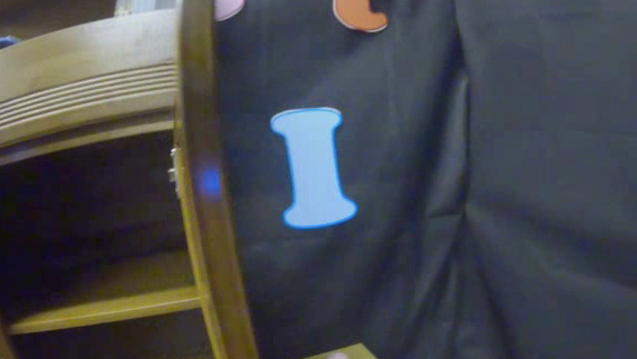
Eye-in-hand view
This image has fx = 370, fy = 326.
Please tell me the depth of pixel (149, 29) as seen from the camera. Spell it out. Thirty-two centimetres
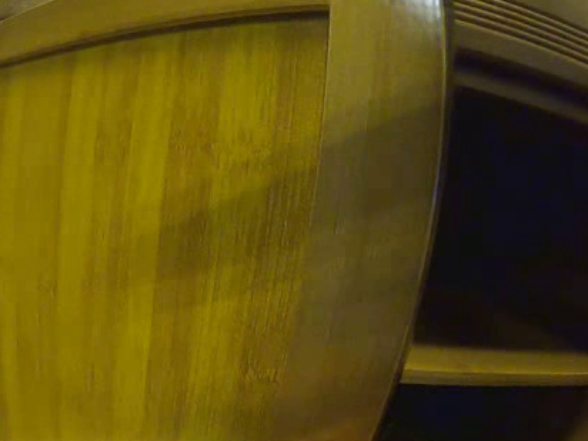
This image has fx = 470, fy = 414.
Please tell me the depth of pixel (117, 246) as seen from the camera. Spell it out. Eighteen centimetres
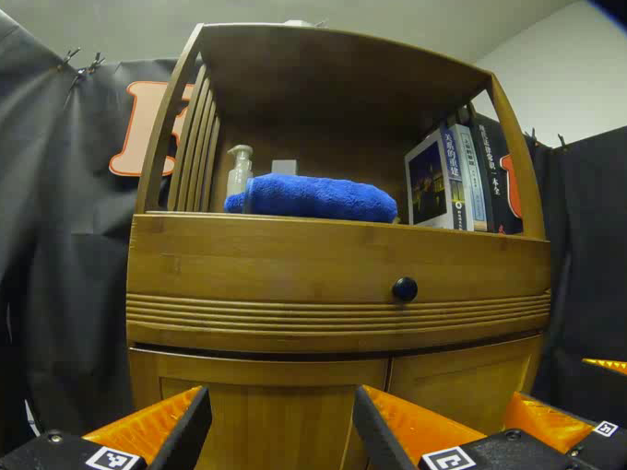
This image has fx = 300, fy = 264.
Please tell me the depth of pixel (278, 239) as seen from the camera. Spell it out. Twenty-seven centimetres
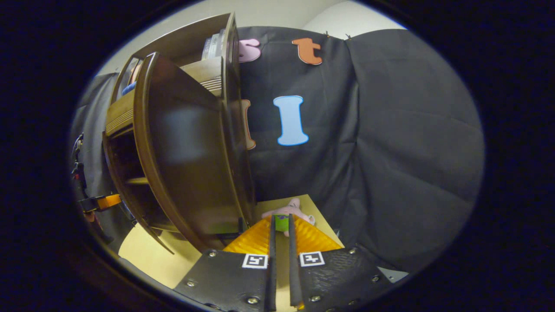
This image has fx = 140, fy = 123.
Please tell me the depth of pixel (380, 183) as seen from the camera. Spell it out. Sixty-six centimetres
